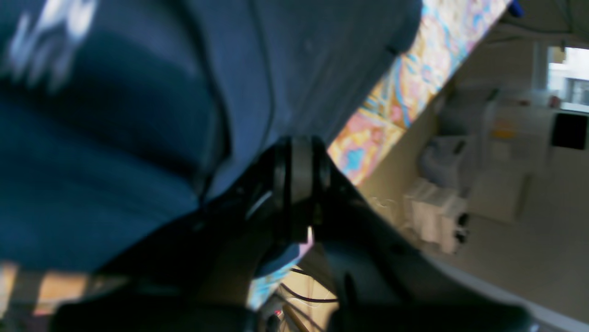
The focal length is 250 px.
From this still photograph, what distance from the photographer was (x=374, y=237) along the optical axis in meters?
0.066

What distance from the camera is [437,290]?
53 mm

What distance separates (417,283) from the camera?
0.054m

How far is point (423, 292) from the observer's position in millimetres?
52

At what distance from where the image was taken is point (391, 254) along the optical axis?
0.062 meters

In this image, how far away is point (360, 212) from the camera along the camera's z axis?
0.249ft

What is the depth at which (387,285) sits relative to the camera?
55mm
